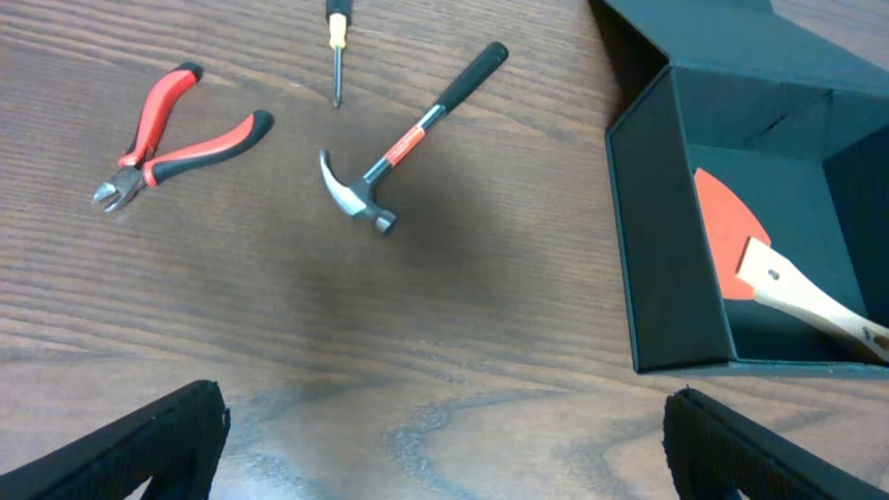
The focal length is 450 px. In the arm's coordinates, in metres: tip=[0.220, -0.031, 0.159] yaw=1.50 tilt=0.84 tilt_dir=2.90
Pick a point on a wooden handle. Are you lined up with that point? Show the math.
Wooden handle: pixel (770, 272)
Spot straight below the gripper: (387, 417)
Gap right in the image ≈ 0.261 m
Gap up in the image ≈ 0.099 m
Image right, in the arm's axes = (cos(yaw), sin(yaw)) = (cos(1.50), sin(1.50)) = (0.071, 0.997)
Image up, in the arm's axes = (-sin(yaw), cos(yaw)) = (-0.997, 0.071)
Move = gap right * image right + gap up * image up = 0.261 * (0.071, 0.997) + 0.099 * (-0.997, 0.071) = (-0.080, 0.267) m
Goal = tip + move = (0.220, -0.031) + (-0.080, 0.267) = (0.140, 0.236) m
Length of the move = sqrt((-0.080)^2 + 0.267^2) = 0.279 m
Lined up (within 0.02 m)? 0.279 >= 0.02, so no
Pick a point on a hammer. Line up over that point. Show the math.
Hammer: pixel (353, 196)
Spot straight below the gripper: (387, 417)
Gap right in the image ≈ -0.029 m
Gap up in the image ≈ 0.128 m
Image right, in the arm's axes = (cos(yaw), sin(yaw)) = (cos(1.50), sin(1.50)) = (0.071, 0.997)
Image up, in the arm's axes = (-sin(yaw), cos(yaw)) = (-0.997, 0.071)
Move = gap right * image right + gap up * image up = -0.029 * (0.071, 0.997) + 0.128 * (-0.997, 0.071) = (-0.130, -0.020) m
Goal = tip + move = (0.220, -0.031) + (-0.130, -0.020) = (0.090, -0.051) m
Length of the move = sqrt((-0.130)^2 + (-0.020)^2) = 0.132 m
Lined up before moving (within 0.02 m)? 0.132 >= 0.02, so no
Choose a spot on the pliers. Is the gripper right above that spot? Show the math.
Pliers: pixel (143, 172)
Spot straight below the gripper: (387, 417)
Gap right in the image ≈ -0.152 m
Gap up in the image ≈ 0.132 m
Image right, in the arm's axes = (cos(yaw), sin(yaw)) = (cos(1.50), sin(1.50)) = (0.071, 0.997)
Image up, in the arm's axes = (-sin(yaw), cos(yaw)) = (-0.997, 0.071)
Move = gap right * image right + gap up * image up = -0.152 * (0.071, 0.997) + 0.132 * (-0.997, 0.071) = (-0.142, -0.142) m
Goal = tip + move = (0.220, -0.031) + (-0.142, -0.142) = (0.078, -0.173) m
Length of the move = sqrt((-0.142)^2 + (-0.142)^2) = 0.201 m
Lined up (within 0.02 m)? 0.201 >= 0.02, so no
